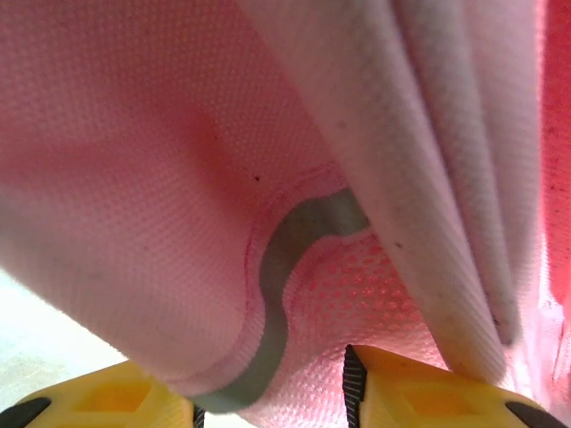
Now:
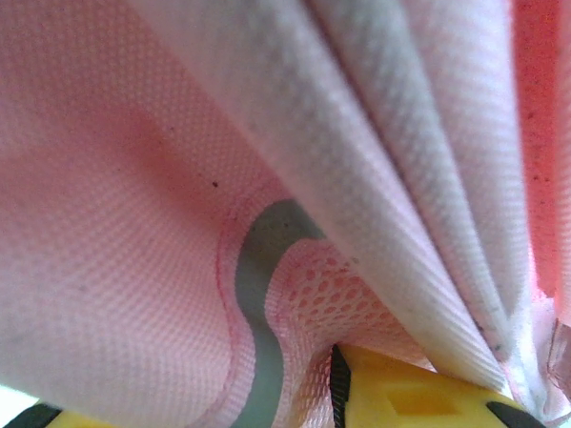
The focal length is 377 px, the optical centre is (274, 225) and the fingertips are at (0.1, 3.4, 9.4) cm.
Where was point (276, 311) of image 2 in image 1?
[293, 296]
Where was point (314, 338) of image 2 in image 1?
[323, 329]
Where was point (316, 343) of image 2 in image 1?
[325, 334]
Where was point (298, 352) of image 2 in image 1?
[305, 338]
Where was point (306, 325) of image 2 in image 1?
[318, 315]
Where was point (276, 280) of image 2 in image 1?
[299, 270]
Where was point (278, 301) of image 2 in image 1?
[297, 288]
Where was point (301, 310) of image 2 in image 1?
[316, 301]
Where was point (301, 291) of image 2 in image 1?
[320, 283]
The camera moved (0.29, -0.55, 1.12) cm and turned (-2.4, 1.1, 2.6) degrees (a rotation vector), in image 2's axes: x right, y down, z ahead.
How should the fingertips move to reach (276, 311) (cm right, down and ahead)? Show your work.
Match in image 1: (293, 296)
Lens distortion: small
Without the rotation = (293, 296) rotated by (2.4, -1.1, -2.6) degrees = (288, 279)
Shift in y = 279 − 311 = -32 px
Pixels from centre = 279 − 225 = 54 px
Depth = (focal length × move down − pixels from centre × move ahead) ÷ shift = (377 × (-0.55) − 54 × 1.12) ÷ (-32) = (-207.35 − 60.48) ÷ (-32) = -267.83 ÷ (-32) = 8.4 cm
Right of the camera = (x − centre x) × depth ÷ focal length = (276 − 274) × 8.4 ÷ 377 = 0.0 cm
Down from the camera = (y − centre y) × depth ÷ focal length = (311 − 225) × 8.4 ÷ 377 = 1.9 cm
Offset = (right, down, depth) − fingertips = (0.0, 1.9, 8.4) − (0.1, 3.4, 9.4) = (-0.1, -1.5, -1.0) cm
Would the fingertips close on that exact spot? maybe
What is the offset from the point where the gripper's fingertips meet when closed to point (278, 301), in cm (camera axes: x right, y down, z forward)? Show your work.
Match in image 1: (297, 288)
Lens distortion: small
Without the rotation = (297, 288) rotated by (2.4, -1.1, -2.6) degrees = (292, 271)
Shift in y = 271 − 301 = -30 px
Pixels from centre = 271 − 225 = 46 px
Depth = (focal length × move down − pixels from centre × move ahead) ÷ shift = (377 × (-0.55) − 46 × 1.12) ÷ (-30) = (-207.35 − 51.52) ÷ (-30) = -258.87 ÷ (-30) = 8.6 cm
Right of the camera = (x − centre x) × depth ÷ focal length = (278 − 274) × 8.6 ÷ 377 = 0.1 cm
Down from the camera = (y − centre y) × depth ÷ focal length = (301 − 225) × 8.6 ÷ 377 = 1.7 cm
Offset = (right, down, depth) − fingertips = (0.1, 1.7, 8.6) − (0.1, 3.4, 9.4) = (0.0, -1.7, -0.8) cm
Would the fingertips close on that exact spot? no
